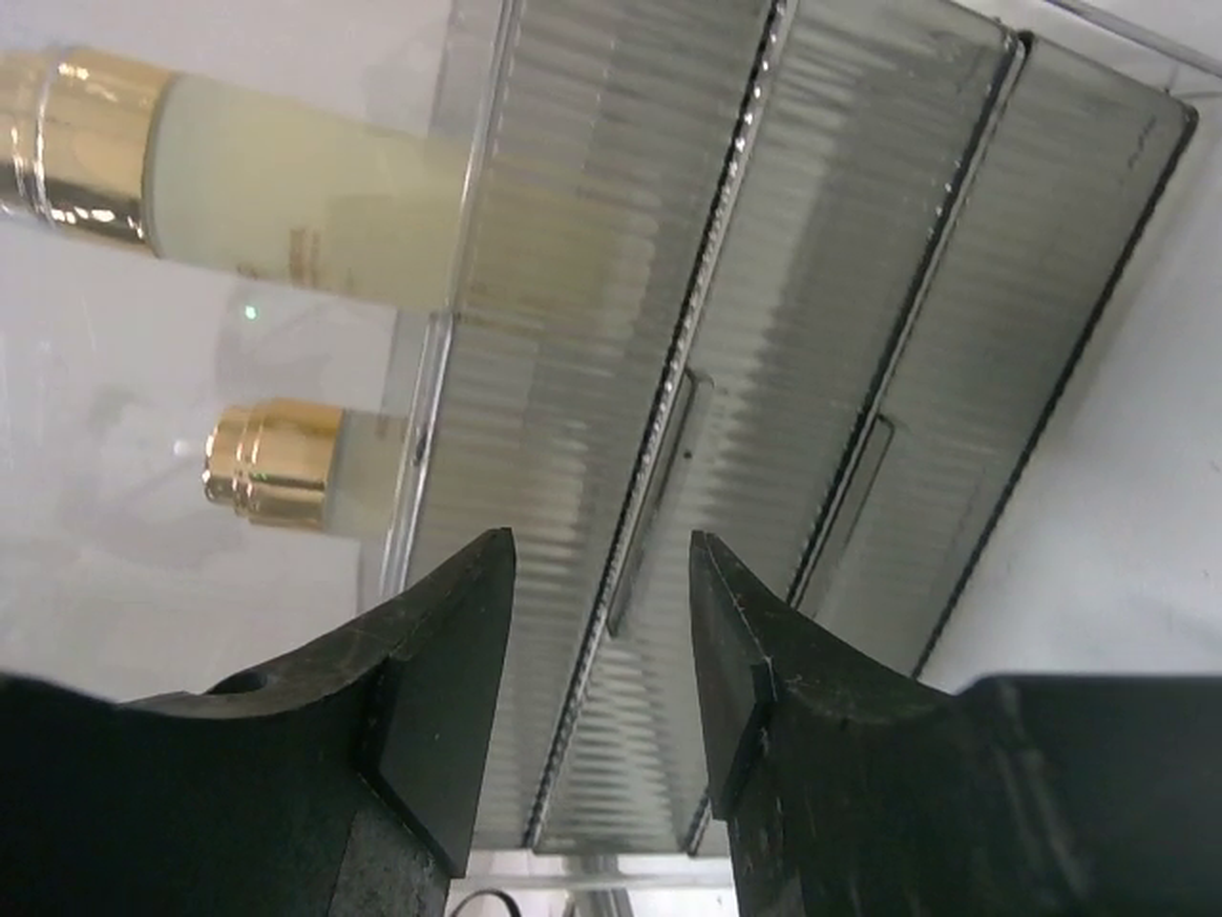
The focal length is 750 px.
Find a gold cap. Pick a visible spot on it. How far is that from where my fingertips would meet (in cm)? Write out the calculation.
Where the fingertips would meet: pixel (598, 550), depth: about 14.9 cm
Gold cap: pixel (270, 449), depth: about 19.5 cm
Ahead = object depth - fingertip depth = 19.5 - 14.9 = 4.6 cm
Right of the fingertips: about -8.8 cm
Down from the fingertips: about -2.0 cm
Distance = sqrt(ahead^2 + right^2 + down^2) = sqrt(4.6^2 + (-8.8)^2 + (-2.0)^2) = 10.1 cm
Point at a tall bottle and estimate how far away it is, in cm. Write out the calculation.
Location: (180, 167)
Edges: (201, 265), (243, 90)
Size in the image = sqrt((243 - 201)^2 + (265 - 90)^2) = 180 px
Real size: about 4.0 cm
Depth = focal length * real size / size in the image = 750 * 4.0 / 180 = 16.7 cm
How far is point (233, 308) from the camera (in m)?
0.29
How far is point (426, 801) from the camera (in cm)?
8.9
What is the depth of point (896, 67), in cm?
14.9
